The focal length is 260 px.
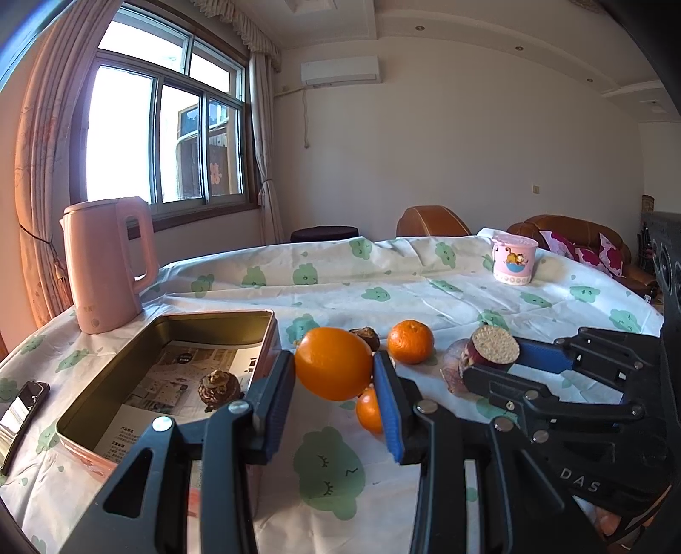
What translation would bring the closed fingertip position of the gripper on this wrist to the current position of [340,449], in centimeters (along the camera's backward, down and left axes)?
(-2.2, 7.1, -0.5)

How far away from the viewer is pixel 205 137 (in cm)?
149.3

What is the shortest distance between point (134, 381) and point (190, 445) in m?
0.21

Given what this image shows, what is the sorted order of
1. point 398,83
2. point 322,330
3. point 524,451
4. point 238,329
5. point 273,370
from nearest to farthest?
point 524,451 → point 273,370 → point 322,330 → point 238,329 → point 398,83

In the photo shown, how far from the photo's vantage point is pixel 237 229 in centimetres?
199.0

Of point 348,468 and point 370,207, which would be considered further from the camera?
point 370,207

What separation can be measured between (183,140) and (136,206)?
156.5cm

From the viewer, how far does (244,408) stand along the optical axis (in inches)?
2.95

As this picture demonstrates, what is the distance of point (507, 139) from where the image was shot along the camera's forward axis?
1897 millimetres

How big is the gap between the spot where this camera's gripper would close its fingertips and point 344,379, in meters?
0.02

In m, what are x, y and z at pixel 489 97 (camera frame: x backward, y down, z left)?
(-1.762, -2.016, -1.622)

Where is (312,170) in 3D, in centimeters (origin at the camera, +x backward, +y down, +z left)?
(-241.5, -122.0, 20.9)

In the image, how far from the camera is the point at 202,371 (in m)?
0.23

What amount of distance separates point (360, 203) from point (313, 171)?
58.4 cm

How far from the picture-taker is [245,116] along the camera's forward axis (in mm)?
1929

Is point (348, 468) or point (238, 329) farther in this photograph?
point (238, 329)

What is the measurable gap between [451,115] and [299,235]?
6.404 feet

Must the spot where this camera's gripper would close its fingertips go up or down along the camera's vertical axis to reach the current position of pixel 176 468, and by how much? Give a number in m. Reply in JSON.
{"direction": "down", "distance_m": 0.016}

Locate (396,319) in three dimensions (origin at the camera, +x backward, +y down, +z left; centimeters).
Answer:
(-32.1, 3.5, -8.0)

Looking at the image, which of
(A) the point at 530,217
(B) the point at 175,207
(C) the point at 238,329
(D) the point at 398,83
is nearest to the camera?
(C) the point at 238,329

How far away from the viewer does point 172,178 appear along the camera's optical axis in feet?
4.38

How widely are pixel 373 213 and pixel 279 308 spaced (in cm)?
232.0

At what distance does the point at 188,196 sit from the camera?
5.045 feet

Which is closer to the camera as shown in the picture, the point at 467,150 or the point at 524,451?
the point at 524,451

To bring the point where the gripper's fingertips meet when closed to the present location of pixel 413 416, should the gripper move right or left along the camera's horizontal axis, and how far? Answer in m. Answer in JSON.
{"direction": "right", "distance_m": 0.027}

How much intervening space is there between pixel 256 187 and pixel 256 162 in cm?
24.2

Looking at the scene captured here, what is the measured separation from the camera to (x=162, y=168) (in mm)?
1221
